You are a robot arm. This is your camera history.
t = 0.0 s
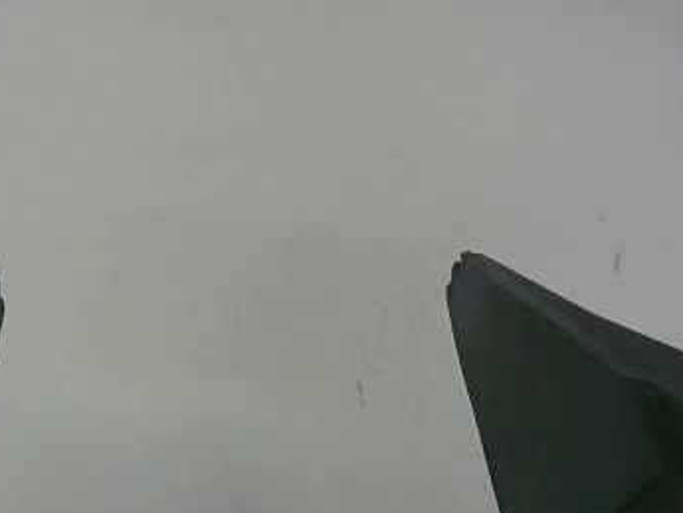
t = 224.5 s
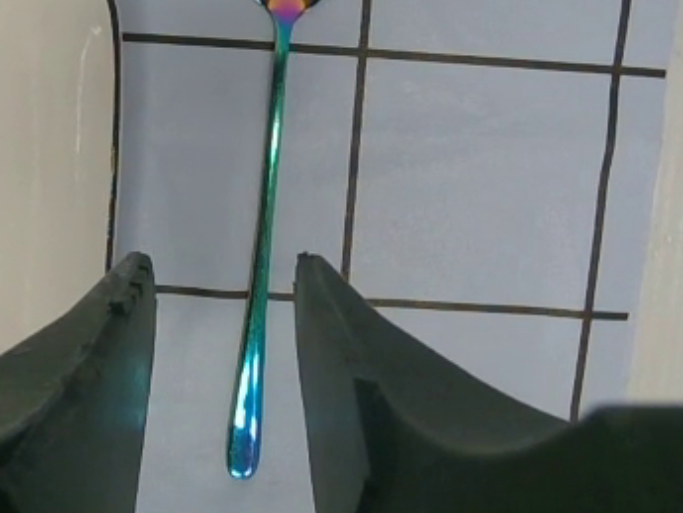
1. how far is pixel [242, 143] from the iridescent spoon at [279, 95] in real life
The distance is about 2.0 centimeters.
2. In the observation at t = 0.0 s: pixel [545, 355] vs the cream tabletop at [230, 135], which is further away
The cream tabletop at [230, 135] is the farther one.
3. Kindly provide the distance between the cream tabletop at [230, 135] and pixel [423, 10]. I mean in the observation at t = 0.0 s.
~15.3 centimeters
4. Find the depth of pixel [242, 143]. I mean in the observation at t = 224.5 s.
It's roughly 24.7 centimeters from the lens.
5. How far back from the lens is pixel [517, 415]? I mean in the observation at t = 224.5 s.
That's 8.0 centimeters.
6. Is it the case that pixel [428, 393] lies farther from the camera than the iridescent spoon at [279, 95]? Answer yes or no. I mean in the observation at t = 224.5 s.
no
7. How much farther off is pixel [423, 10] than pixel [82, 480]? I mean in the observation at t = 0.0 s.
I'd say 13.7 centimeters.
